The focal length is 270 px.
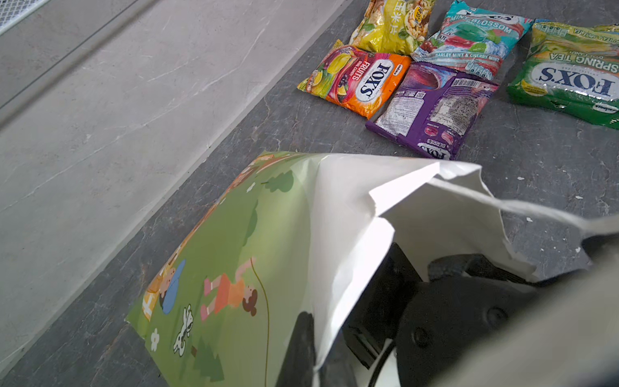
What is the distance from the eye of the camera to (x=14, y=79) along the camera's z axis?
315 millimetres

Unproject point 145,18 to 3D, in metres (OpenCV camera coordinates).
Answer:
(-0.231, -0.231, 0.379)

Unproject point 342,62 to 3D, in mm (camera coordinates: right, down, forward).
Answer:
(59, -218, 471)

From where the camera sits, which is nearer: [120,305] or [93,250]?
[120,305]

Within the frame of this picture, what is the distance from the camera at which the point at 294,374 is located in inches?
2.86

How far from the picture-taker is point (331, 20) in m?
0.60

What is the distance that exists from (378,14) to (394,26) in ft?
0.13

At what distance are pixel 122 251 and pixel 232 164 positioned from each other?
221mm

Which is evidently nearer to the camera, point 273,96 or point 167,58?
point 167,58

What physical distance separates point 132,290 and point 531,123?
61.4 cm

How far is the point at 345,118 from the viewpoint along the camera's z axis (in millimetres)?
457

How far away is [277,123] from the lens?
0.50 meters

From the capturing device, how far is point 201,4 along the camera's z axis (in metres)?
0.42

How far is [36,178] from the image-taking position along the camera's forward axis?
0.37m

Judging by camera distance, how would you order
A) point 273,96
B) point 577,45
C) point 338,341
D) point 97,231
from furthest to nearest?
point 273,96
point 97,231
point 577,45
point 338,341

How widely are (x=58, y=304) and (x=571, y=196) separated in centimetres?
72.6

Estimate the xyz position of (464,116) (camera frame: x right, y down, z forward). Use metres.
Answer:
(0.212, -0.099, 0.363)

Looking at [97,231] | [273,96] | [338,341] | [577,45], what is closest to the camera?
[338,341]

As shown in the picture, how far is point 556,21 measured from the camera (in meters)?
0.42

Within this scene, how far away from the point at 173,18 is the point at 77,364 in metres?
0.48

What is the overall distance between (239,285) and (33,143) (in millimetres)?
378

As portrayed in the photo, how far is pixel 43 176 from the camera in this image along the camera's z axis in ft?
1.23

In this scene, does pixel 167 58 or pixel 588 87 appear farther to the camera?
pixel 167 58
